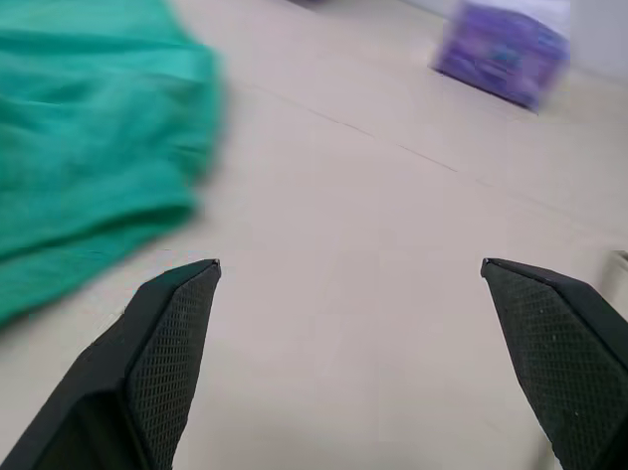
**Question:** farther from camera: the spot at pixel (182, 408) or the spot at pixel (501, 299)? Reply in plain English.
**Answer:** The more distant is the spot at pixel (501, 299).

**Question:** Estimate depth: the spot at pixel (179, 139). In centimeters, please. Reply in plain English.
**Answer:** It's 21.7 cm away.

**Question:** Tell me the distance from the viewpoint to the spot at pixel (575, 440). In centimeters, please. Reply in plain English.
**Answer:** Maybe 6.7 cm.

